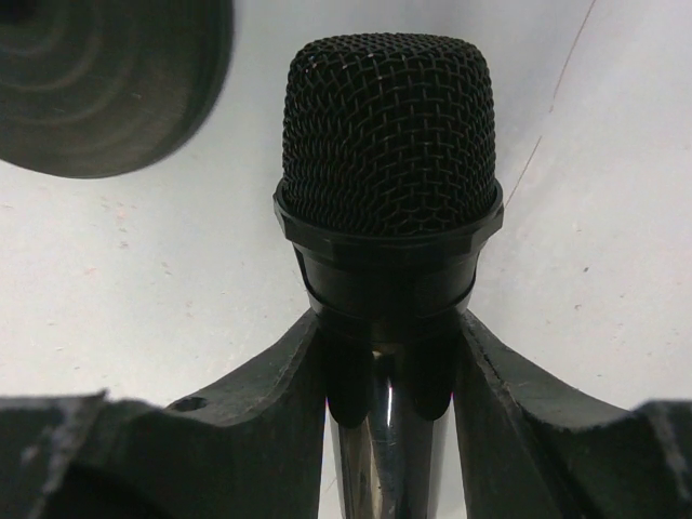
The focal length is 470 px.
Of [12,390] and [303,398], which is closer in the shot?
[303,398]

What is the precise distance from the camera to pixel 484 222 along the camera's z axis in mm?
93

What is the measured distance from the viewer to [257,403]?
75mm

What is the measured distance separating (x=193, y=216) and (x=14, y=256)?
0.076 meters

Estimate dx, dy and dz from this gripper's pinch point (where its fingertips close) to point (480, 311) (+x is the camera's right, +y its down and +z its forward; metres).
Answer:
(0.039, 0.003, 0.031)

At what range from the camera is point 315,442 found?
0.341ft

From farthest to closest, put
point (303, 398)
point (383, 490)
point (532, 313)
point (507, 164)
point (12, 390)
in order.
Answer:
point (12, 390) → point (532, 313) → point (507, 164) → point (383, 490) → point (303, 398)

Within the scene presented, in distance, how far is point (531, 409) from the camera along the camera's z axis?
66 millimetres

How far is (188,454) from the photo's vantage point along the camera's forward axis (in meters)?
0.048

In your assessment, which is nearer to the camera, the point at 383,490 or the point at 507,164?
the point at 383,490

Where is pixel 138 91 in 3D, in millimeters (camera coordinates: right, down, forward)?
(-62, -51, 147)

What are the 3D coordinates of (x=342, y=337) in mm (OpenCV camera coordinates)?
(-1, 18, 108)

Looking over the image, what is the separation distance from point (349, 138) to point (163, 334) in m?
0.148

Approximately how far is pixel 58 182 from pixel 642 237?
8.40 inches

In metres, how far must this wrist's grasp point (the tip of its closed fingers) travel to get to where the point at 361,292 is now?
0.054

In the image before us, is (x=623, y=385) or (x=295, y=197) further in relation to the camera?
(x=623, y=385)

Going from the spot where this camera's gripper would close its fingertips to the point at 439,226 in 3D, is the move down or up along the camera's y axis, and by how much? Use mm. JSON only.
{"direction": "up", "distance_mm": 24}

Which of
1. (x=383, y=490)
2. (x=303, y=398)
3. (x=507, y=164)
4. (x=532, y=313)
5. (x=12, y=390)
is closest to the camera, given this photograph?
(x=303, y=398)

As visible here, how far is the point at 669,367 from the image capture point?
179mm

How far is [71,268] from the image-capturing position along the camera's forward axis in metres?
0.194

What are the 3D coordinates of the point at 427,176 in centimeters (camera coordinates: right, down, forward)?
(1.5, -1.6, 8.7)

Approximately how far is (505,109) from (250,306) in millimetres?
121

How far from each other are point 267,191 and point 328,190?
8.3cm

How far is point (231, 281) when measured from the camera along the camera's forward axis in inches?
7.37

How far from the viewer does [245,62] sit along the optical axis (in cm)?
15.3

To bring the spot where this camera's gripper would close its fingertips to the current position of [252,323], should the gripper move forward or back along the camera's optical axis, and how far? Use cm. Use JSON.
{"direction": "forward", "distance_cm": 4.6}

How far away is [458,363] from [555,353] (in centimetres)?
9.2
